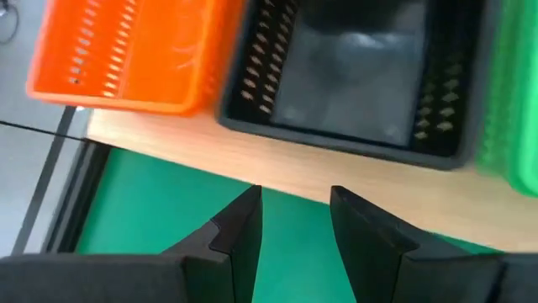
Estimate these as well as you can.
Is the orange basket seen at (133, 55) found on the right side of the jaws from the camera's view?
no
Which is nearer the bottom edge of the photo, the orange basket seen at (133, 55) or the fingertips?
the fingertips
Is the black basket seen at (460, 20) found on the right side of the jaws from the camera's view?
yes
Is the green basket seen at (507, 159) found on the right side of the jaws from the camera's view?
yes
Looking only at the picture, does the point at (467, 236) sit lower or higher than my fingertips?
lower
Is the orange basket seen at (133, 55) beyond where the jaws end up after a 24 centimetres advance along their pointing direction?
no
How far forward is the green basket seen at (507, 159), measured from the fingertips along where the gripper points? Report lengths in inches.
0.3 inches
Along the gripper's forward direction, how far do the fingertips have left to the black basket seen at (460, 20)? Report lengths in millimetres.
60 millimetres
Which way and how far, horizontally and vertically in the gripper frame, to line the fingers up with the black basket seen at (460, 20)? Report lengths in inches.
right 3.5 inches; up 2.9 inches
